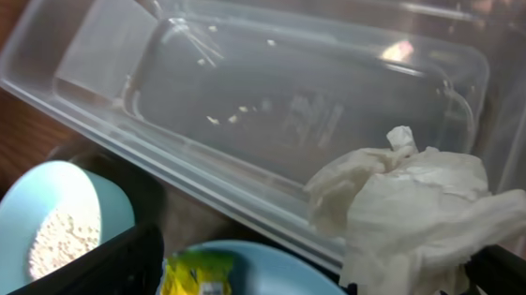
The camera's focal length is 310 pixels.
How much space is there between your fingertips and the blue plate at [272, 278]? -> The straight-line distance between the gripper tips and the blue plate at [272, 278] is 12.7 centimeters.
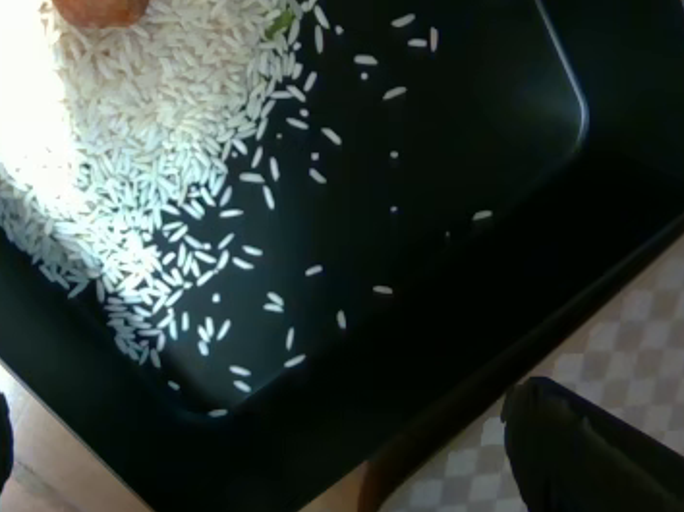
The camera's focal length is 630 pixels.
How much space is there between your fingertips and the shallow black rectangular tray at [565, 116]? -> The straight-line distance between the gripper tips and the shallow black rectangular tray at [565, 116] is 16.2 centimeters.
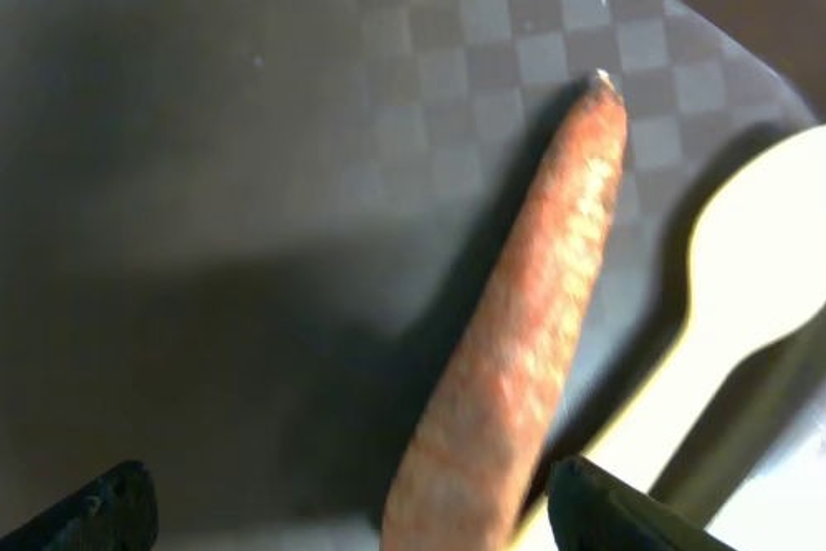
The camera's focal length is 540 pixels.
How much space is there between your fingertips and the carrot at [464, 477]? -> The straight-line distance between the gripper tips and the carrot at [464, 477] is 3.2 centimeters.
